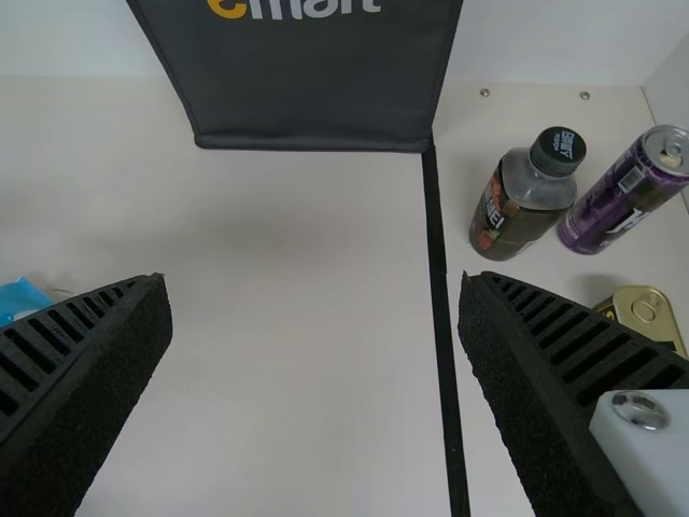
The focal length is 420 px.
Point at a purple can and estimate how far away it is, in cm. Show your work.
Location: (624, 199)
Edges: (607, 169), (650, 212)
Apparent size = √((650 − 607)² + (212 − 169)²) = 61 px
Physical size ≈ 5.5 cm
Distance = focal length × physical size ÷ apparent size = 420 × 5.5 ÷ 61 = 37.9 cm
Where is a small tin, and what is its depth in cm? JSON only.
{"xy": [647, 312], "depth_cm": 41.1}
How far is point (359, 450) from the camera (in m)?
0.396
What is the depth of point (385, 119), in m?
0.502
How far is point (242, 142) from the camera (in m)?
0.534
